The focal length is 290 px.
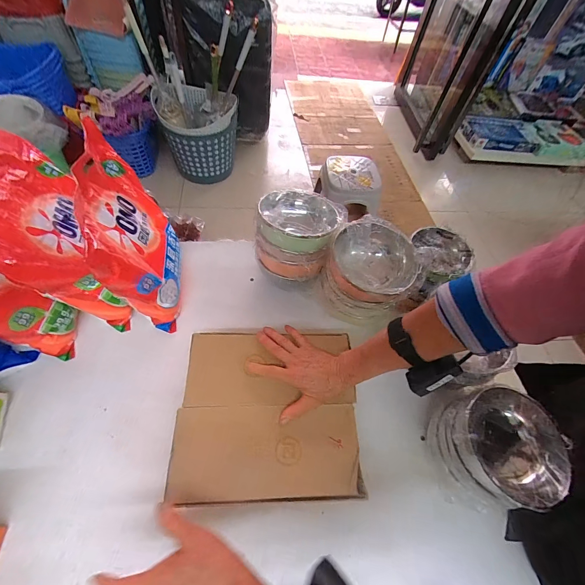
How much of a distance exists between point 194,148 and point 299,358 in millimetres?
1332

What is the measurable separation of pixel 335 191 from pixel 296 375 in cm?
101.6

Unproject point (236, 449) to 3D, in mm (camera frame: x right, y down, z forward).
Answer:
(-81, 226, 422)

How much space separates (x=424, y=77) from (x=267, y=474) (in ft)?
9.303

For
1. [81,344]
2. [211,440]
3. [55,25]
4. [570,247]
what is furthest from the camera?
[55,25]

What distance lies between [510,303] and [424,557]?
18.57 inches

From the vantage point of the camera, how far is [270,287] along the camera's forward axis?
0.716 metres

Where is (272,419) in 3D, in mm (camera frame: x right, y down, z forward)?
(-31, 194, 449)

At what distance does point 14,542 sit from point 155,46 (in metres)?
1.676

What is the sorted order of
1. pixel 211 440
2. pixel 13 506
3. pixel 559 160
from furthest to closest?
pixel 559 160 > pixel 13 506 > pixel 211 440

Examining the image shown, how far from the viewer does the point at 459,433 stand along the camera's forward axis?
0.422 meters

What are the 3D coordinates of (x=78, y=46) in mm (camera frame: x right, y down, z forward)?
(-1059, -1221, 1460)

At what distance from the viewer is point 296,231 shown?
610 mm

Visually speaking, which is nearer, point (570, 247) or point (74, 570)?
point (570, 247)

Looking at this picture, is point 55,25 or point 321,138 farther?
point 321,138

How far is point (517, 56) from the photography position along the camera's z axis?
180.5cm

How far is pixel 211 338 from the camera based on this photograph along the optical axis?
1.664 feet

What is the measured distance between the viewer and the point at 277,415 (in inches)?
17.75

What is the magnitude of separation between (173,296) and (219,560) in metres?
0.443

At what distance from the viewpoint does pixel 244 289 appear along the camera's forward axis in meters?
0.711

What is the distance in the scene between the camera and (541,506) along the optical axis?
37.9 centimetres

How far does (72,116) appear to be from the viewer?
48.81 inches

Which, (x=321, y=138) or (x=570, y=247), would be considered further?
(x=321, y=138)
